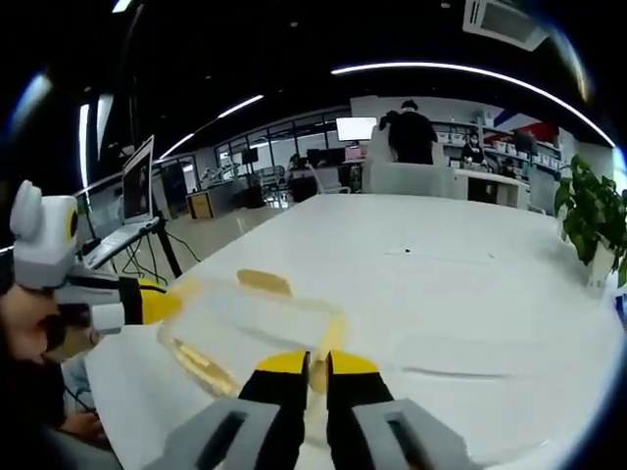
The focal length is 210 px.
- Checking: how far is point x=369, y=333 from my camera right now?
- approx. 0.24 meters
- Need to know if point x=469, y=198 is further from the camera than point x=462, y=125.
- no
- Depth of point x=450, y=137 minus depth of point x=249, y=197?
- approx. -1.30 meters
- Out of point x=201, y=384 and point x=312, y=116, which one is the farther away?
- point x=312, y=116
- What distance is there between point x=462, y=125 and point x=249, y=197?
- approx. 4.86 meters
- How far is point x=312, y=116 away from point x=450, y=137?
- approx. 3.08 meters
